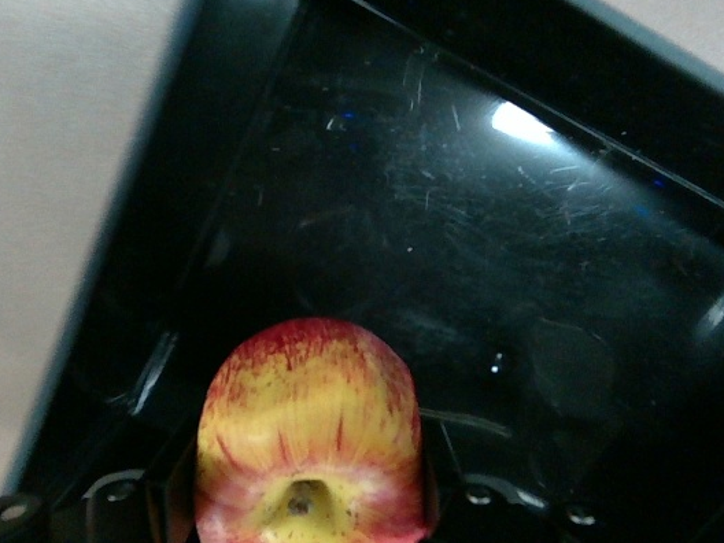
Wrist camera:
Question: Please compute the straight-line distance between the surface at [549, 369] and the apple near [309, 451]. In inches, please. Tell me briefly.
Answer: About 6.5 inches, straight-line.

Question: Distance from camera to the surface at [549, 369]: does it exceed 5 inches?
Answer: yep

Question: Let me know the depth of the apple near [309, 451]. In inches, please. Tell me briefly.
Answer: Roughly 5.0 inches from the viewpoint.

Question: which one closer to camera, the surface at [649, 418] or the surface at [427, 509]? Answer in a sentence.
Answer: It looks like the surface at [427, 509] is nearer.

Question: In this picture, how far from the camera is the surface at [532, 346]? In inches, please. Tell me briefly.
Answer: 9.9 inches.

Question: Distance of the surface at [285, 140] from the lens? In inches, please. Tell me briefly.
Answer: About 8.7 inches.

Question: Could you tell me how far apart the surface at [285, 140] and the surface at [649, 418] really are? In inches, please. Tell me briefly.
Answer: roughly 8.6 inches

Question: What distance is the surface at [225, 98] from the camera at? In inches, please. Answer in a sentence.
Answer: The surface at [225, 98] sits about 8.4 inches away.

